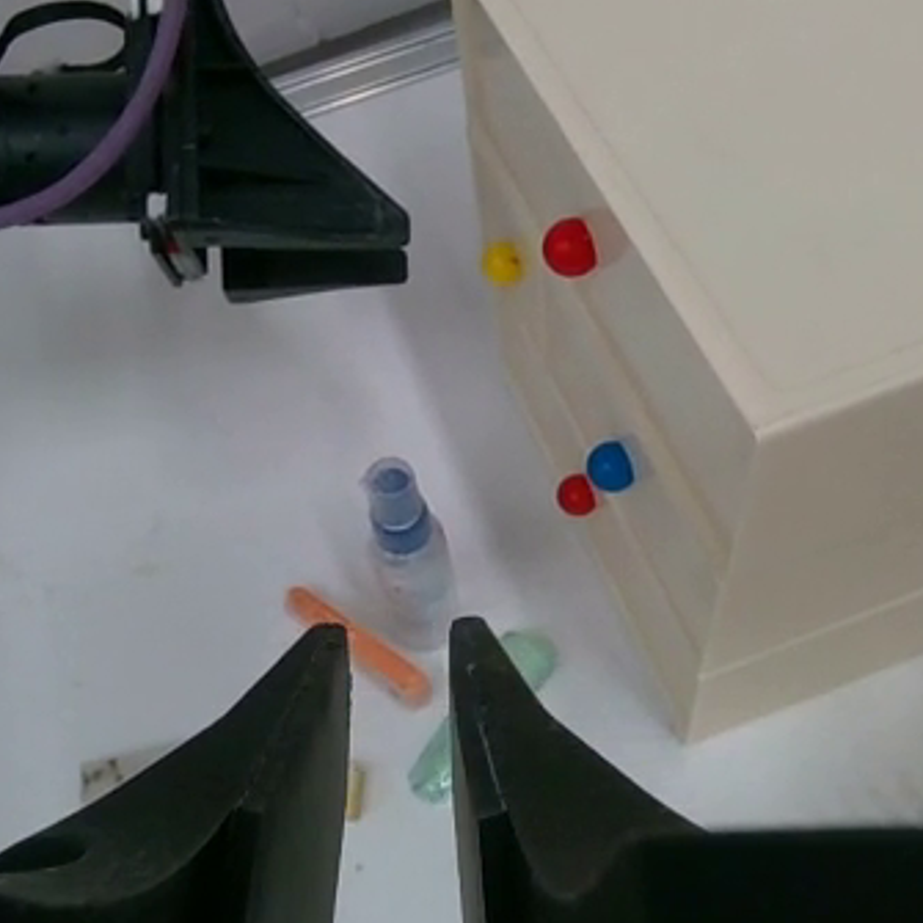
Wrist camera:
**How far must I translate sideways so my jaws align with the blue knob located at [607, 467], in mm?**
68 millimeters to the right

**Do I correct left or right to get aligned with the yellow knob located at [502, 268]?**
right

**Determine the left-right offset of the orange pen from the fingertips. (Unit: mm)**
23 millimeters to the left

**Is the drawer located at [668, 524] to the gripper's left or to its right?**
right

**How far must I push the gripper forward so the fingertips line up with the blue-capped bottle, in mm?**
about 179 millimeters

